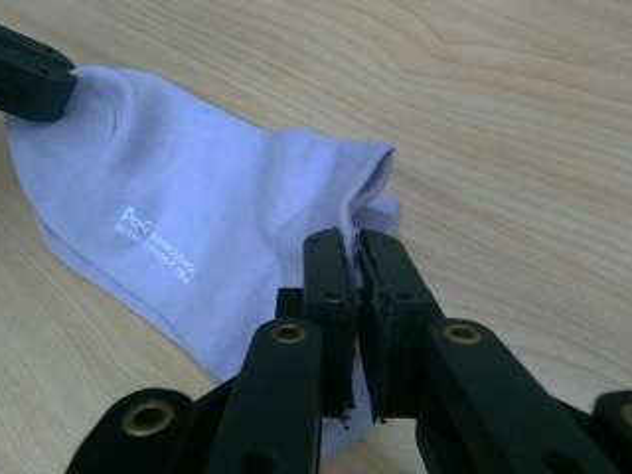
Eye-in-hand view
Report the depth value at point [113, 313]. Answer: About 16.3 centimetres.
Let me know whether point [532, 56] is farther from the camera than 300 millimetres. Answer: Nope.
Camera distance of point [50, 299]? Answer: About 16.9 centimetres.
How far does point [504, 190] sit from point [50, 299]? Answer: About 18.3 centimetres.
